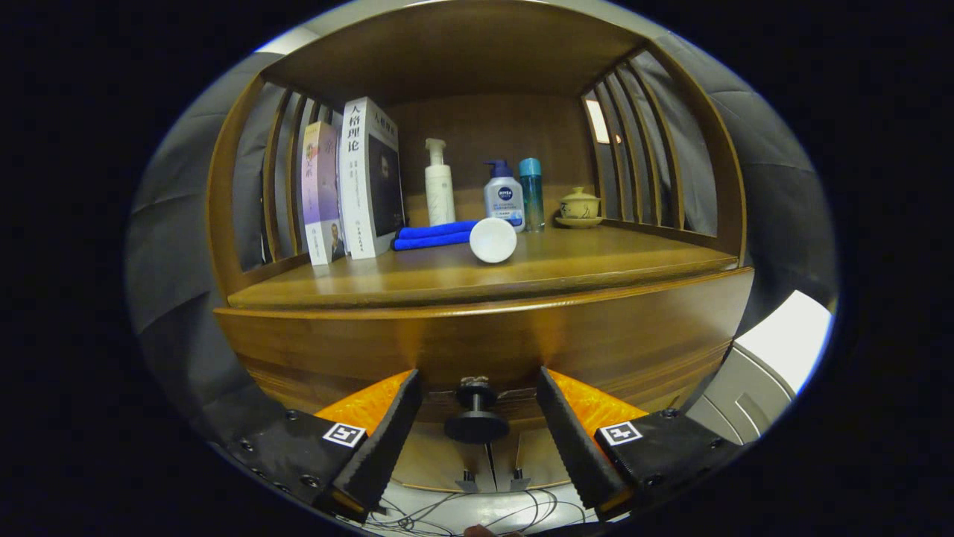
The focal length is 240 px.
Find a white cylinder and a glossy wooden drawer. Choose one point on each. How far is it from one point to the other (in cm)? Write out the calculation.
White cylinder: pixel (492, 240), depth ≈ 18.9 cm
Glossy wooden drawer: pixel (478, 350), depth ≈ 13.3 cm
Gap in the image plane ≈ 8.2 cm
Depth gap = 18.9 - 13.3 = 5.6 cm
Straight-line distance = √(gap in the image plane² + depth gap²) = √(8.2² + 5.6²) = 9.9 cm
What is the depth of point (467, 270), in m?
0.179
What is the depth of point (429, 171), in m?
0.348
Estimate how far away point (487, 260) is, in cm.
19.1
